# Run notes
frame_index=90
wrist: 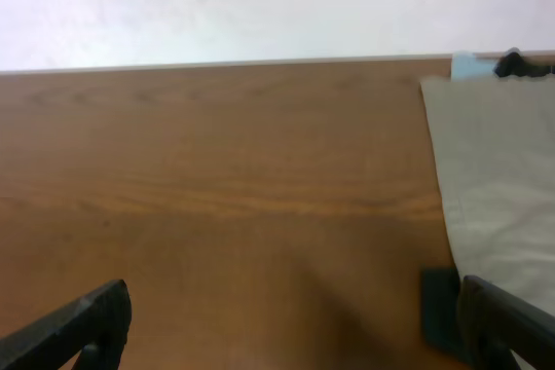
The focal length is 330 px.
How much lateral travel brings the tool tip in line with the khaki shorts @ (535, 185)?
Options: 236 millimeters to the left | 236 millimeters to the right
236 millimeters to the right
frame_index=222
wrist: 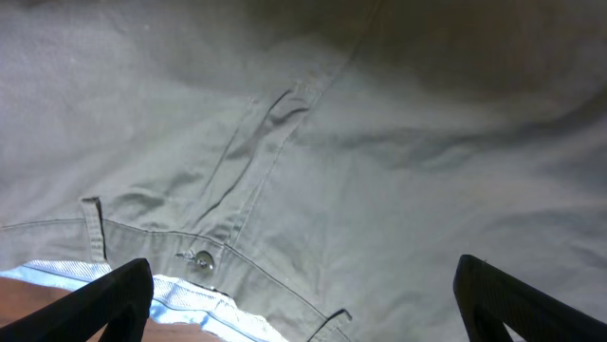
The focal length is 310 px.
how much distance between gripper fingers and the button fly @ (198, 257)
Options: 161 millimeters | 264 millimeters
161 millimeters
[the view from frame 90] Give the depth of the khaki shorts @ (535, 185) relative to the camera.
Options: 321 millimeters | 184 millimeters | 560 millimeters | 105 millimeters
321 millimeters
